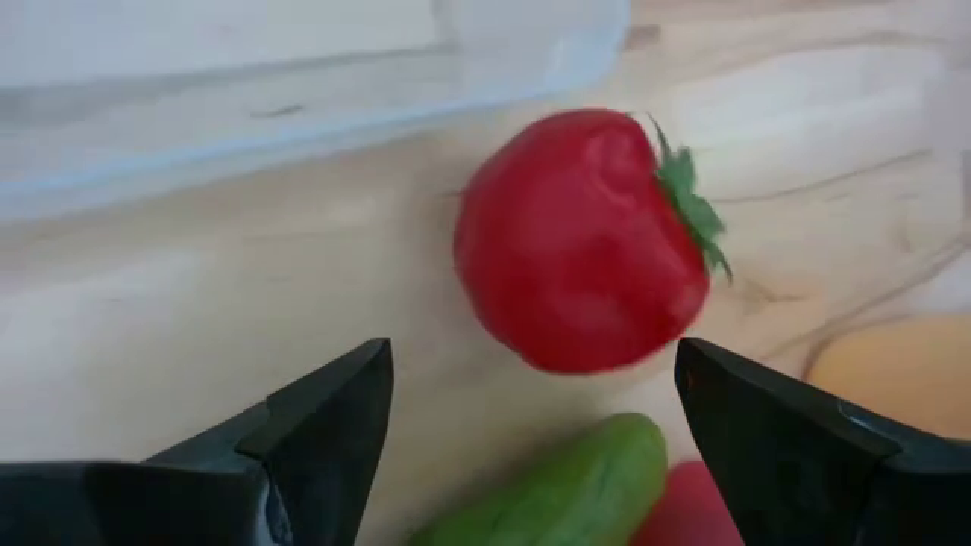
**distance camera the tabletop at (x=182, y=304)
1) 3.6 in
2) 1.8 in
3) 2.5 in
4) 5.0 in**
4)

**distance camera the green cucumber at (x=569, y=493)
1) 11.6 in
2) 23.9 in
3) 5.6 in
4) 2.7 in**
3)

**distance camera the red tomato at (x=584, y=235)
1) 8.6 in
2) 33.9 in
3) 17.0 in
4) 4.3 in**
4)

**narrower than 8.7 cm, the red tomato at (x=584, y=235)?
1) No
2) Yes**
2)

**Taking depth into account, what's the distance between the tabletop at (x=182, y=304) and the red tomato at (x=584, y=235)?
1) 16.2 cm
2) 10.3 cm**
2)

